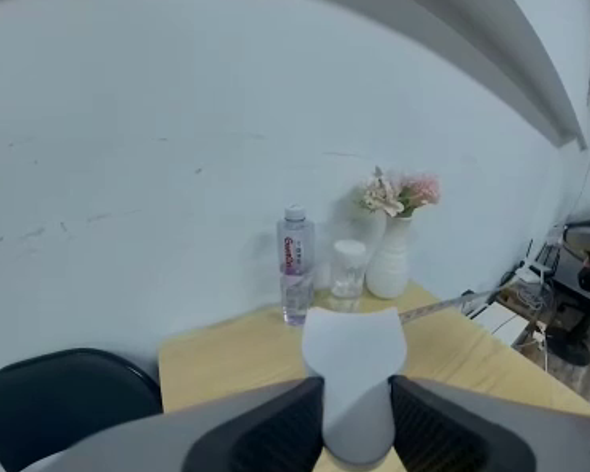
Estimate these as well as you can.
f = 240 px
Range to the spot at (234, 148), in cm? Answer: 38.4
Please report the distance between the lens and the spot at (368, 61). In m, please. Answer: 0.406
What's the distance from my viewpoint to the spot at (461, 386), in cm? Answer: 28.6
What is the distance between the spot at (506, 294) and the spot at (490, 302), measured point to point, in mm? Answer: 136
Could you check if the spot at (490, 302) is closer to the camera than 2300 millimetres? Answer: yes
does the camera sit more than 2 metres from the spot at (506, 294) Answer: no
